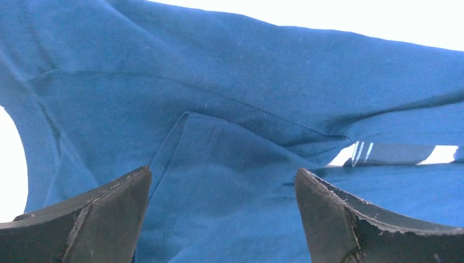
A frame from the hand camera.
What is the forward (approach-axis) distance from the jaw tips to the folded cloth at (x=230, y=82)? 5.6 cm
